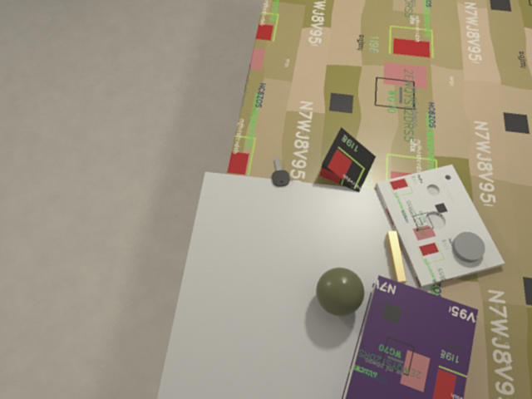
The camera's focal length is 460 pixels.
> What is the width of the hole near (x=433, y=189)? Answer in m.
About 0.018 m.
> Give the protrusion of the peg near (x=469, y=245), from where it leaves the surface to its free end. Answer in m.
About 0.010 m.
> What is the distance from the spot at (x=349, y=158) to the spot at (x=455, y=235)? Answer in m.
About 0.173 m.
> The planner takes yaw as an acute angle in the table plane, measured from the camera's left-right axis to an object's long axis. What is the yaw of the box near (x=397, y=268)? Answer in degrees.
About 87°.
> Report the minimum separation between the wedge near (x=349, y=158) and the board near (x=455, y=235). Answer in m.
About 0.016 m.
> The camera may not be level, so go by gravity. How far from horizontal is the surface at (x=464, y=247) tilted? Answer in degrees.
About 0°.
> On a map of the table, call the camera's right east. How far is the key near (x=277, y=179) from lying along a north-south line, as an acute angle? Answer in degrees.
About 10°.
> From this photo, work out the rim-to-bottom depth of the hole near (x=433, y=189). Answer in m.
About 0.005 m.
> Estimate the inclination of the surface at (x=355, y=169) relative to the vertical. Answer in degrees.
About 60°.
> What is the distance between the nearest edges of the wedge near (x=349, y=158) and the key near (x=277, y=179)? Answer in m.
About 0.043 m.
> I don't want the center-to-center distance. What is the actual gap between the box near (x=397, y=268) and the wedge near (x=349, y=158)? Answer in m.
About 0.071 m.
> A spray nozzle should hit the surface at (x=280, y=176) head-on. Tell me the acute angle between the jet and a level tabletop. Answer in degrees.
About 90°.
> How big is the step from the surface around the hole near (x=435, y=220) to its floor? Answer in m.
About 0.005 m.
